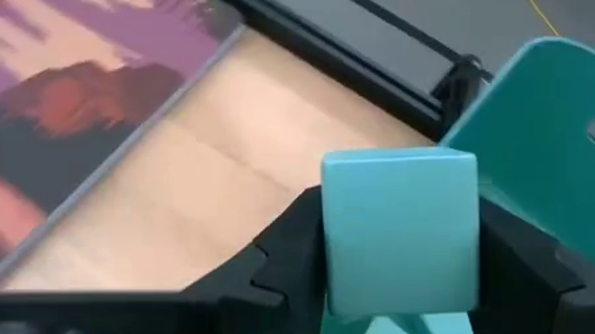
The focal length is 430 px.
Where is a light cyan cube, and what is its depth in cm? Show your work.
Location: (399, 230)
Opposite edges: (325, 236), (478, 227)
Apparent size = √((478 - 325)² + (236 - 227)²) = 153 px
Actual size ≈ 2.9 cm
Depth = focal length × actual size / apparent size = 430 × 2.9 / 153 = 8.2 cm
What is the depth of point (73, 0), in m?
0.273
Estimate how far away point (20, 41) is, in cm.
24.6
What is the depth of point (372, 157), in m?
0.082
